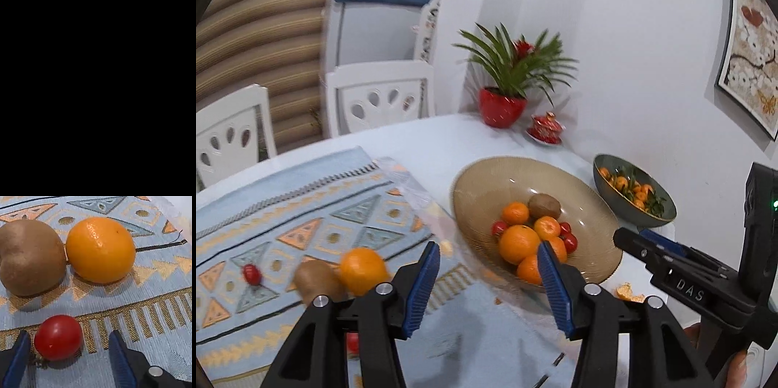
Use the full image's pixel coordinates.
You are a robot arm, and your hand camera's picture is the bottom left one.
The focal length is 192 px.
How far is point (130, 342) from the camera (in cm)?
12.5
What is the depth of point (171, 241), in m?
0.187
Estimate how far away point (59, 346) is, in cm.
10.9
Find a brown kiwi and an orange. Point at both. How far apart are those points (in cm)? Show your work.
Brown kiwi: pixel (30, 257), depth ≈ 12.8 cm
Orange: pixel (100, 250), depth ≈ 13.4 cm
Gap across the image ≈ 4.9 cm
Depth gap = 13.4 - 12.8 = 0.6 cm
Total distance = √(gap across the image² + depth gap²) = √(4.9² + 0.6²) = 4.9 cm
